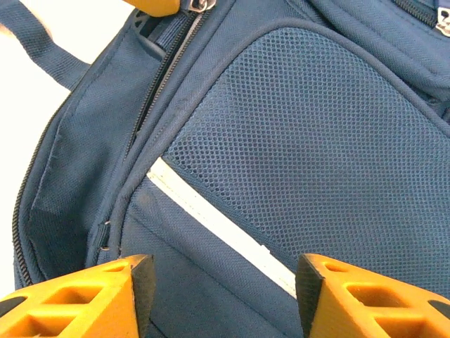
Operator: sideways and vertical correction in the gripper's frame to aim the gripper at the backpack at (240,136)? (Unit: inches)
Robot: 0.2 to the right, 1.3 up
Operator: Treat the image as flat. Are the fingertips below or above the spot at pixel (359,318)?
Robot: above
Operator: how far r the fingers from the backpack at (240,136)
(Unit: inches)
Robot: 2.3
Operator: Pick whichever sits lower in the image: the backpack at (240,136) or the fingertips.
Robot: the fingertips
